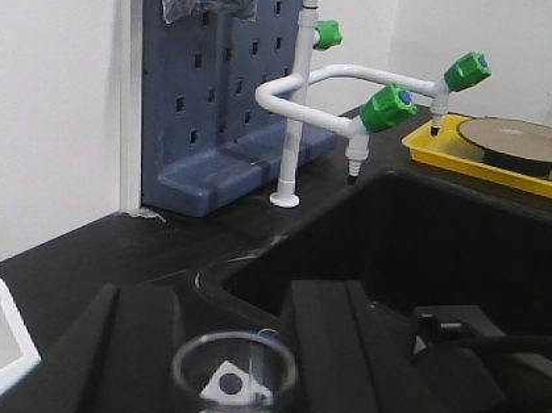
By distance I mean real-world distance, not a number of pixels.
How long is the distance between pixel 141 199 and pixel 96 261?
0.129 m

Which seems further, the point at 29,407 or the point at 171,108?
the point at 171,108

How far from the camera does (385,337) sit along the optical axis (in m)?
0.106

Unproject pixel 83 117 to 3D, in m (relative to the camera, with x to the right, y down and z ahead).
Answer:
(-0.235, -0.109, 0.782)

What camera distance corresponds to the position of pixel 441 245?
1.060m

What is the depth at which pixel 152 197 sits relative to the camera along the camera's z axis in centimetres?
88.8

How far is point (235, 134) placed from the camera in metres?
1.024

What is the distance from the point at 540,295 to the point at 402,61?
689 mm

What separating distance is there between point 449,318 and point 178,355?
332 millimetres

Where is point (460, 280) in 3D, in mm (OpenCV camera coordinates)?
(288, 116, 1056)

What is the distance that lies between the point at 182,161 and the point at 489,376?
631mm

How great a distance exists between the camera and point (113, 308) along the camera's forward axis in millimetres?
108

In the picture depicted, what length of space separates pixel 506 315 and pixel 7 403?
1.026m

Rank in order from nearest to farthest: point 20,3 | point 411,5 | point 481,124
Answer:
point 20,3 → point 481,124 → point 411,5

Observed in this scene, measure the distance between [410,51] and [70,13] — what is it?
3.075 ft

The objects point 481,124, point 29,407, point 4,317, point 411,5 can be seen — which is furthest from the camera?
point 411,5

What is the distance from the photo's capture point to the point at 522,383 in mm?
372

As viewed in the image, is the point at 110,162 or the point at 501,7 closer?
the point at 110,162

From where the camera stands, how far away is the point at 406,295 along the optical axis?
1115 millimetres

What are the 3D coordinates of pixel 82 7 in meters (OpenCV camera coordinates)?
(-0.222, -0.229, 0.729)

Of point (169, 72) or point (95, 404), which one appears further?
point (169, 72)

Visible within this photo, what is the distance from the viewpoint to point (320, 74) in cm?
91.3

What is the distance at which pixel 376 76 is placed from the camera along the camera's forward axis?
0.939 metres
